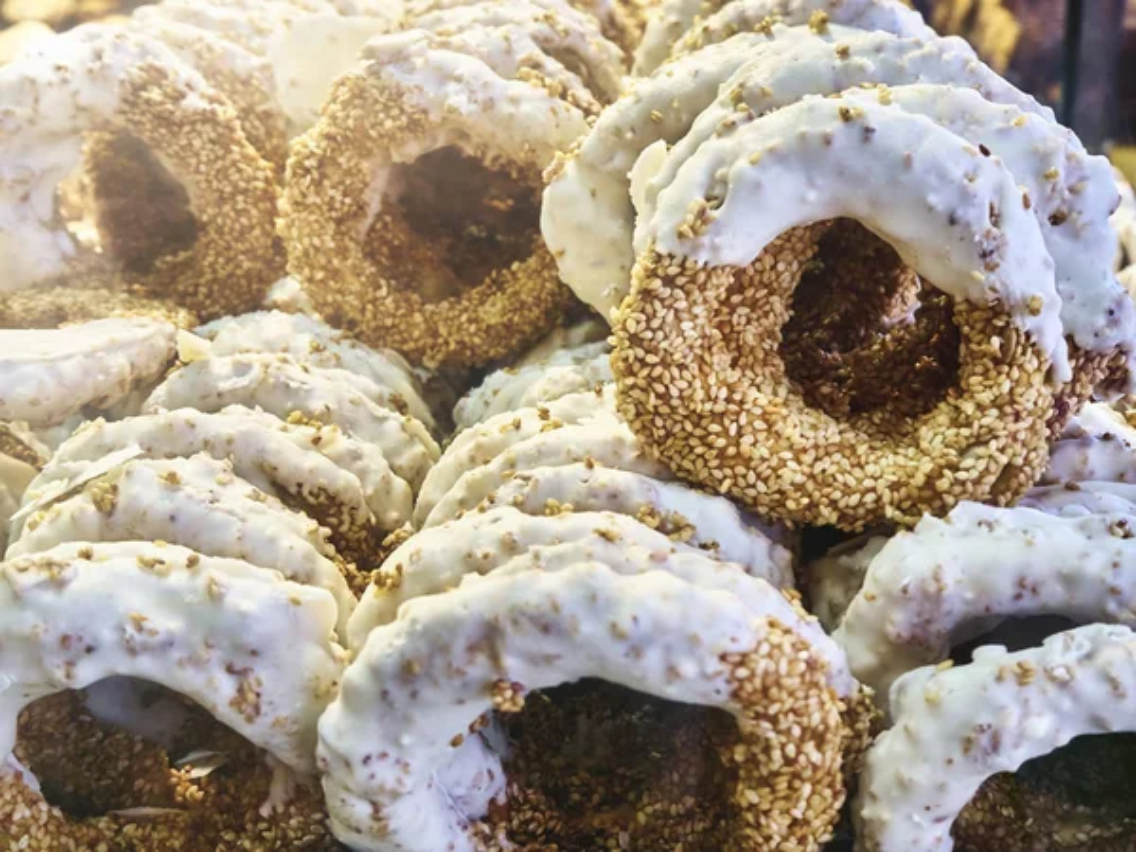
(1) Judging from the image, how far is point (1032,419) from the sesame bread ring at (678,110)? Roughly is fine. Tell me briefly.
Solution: Roughly 90 millimetres.
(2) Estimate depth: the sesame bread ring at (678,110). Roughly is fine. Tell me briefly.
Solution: 337 millimetres or so.
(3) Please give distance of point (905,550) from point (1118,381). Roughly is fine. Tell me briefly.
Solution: Around 56 millimetres.
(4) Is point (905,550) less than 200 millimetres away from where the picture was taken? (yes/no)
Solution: no
